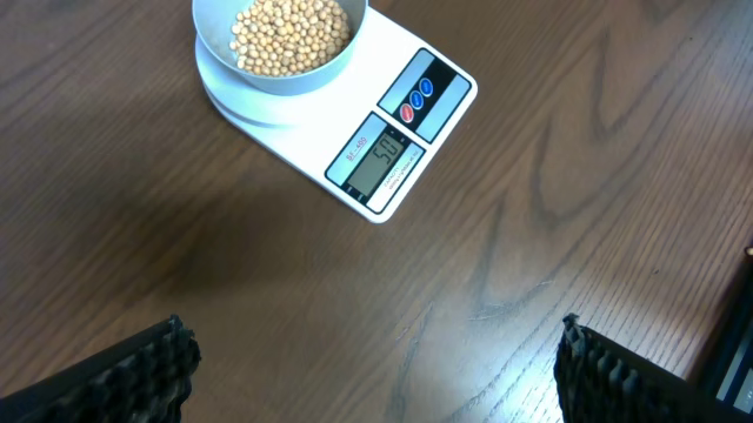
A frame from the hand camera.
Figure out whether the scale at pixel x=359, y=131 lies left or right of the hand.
left
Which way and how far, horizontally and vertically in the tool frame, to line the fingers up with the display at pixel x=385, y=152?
0.5 centimetres to the right and 2.0 centimetres down
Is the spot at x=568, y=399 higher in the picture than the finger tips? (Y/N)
N
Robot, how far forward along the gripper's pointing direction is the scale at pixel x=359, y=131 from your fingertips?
23.3 centimetres
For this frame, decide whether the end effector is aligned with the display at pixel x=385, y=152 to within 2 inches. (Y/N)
Y
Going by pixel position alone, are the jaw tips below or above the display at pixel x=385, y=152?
below
